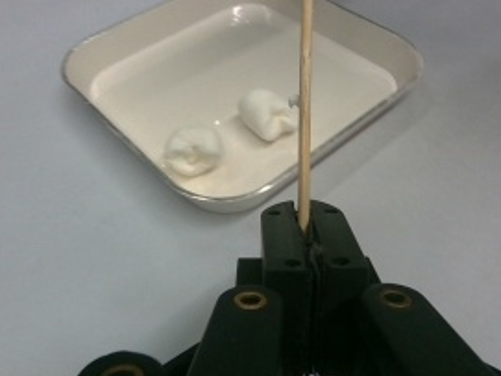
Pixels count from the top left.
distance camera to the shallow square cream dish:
235 mm
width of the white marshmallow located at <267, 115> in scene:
21 mm
